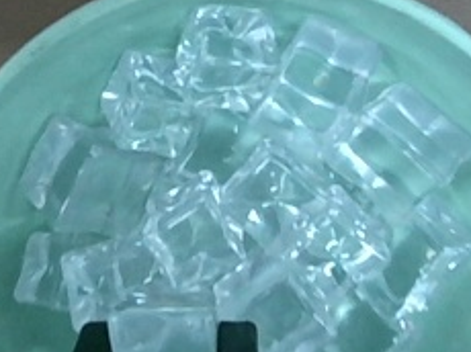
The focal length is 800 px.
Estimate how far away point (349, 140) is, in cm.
17.6
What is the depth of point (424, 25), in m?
0.150
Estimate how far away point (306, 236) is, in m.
0.179
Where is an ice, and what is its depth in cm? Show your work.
Pixel: (400, 148)
Opposite edges: (364, 189), (434, 107)
Size in pixels = √((434 − 364)² + (189 − 107)²) = 108 px
Actual size ≈ 2.4 cm
Distance from the camera = focal length × actual size / size in pixels = 800 × 2.4 / 108 = 17.8 cm
